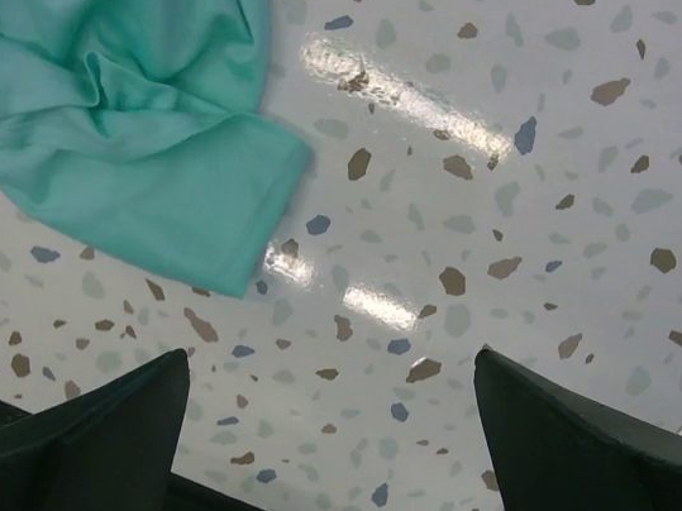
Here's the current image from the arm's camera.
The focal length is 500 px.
Relative to my fingers, the teal cloth @ (104, 105) is on my left.
The along-axis distance from the fingertips to the teal cloth @ (104, 105) works out to 18.6 centimeters.
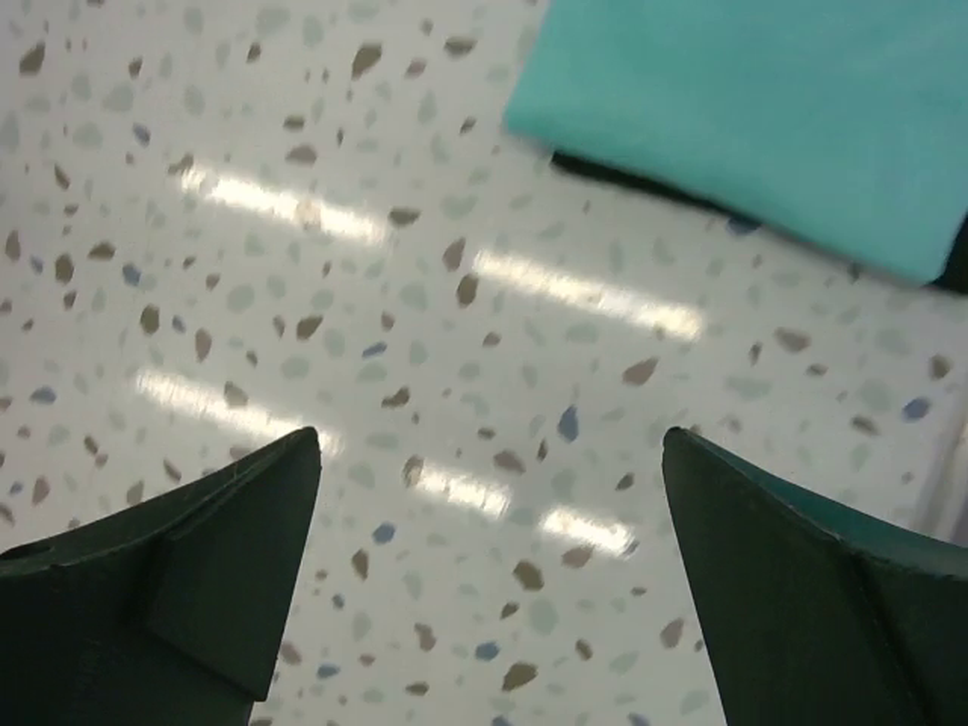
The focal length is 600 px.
Relative to my fingers, the teal cloth @ (814, 117) is on my right.
The along-axis distance from the fingertips to the teal cloth @ (814, 117) works out to 22.5 centimeters.
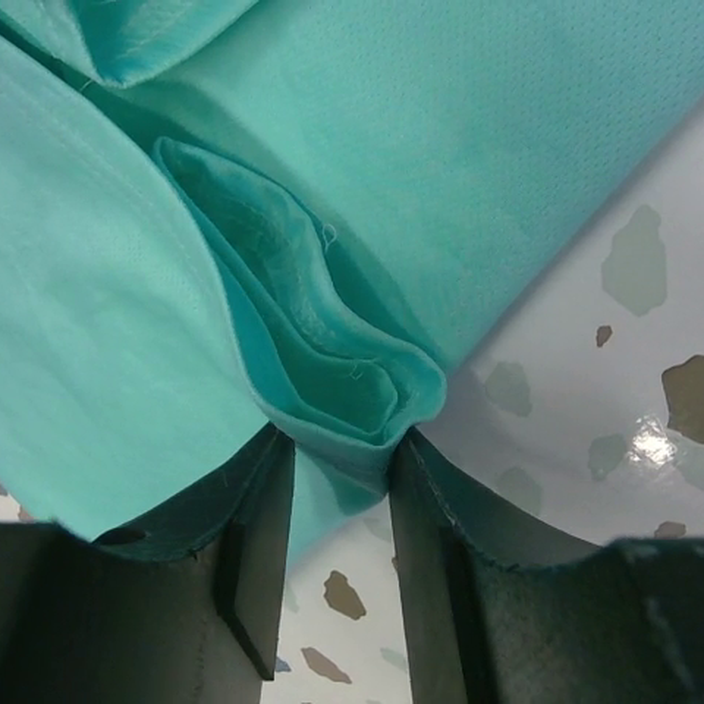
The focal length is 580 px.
Relative to my fingers, the teal cloth @ (167, 226) is on my left.
The along-axis distance from the fingertips to the teal cloth @ (167, 226) works out to 3.0 centimeters.
